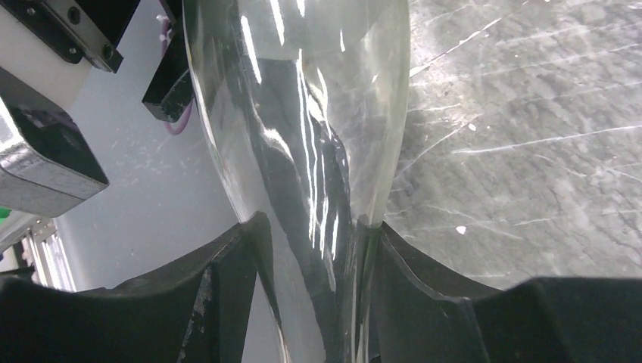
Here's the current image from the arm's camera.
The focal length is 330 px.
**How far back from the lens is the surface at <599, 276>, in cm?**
Roughly 29.5 cm.

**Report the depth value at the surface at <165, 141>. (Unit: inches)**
Roughly 18.9 in.

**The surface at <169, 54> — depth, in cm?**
Roughly 16.2 cm.

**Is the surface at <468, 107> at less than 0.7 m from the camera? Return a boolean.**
True

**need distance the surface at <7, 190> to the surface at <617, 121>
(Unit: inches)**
Roughly 16.4 in.

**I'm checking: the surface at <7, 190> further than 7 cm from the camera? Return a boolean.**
True

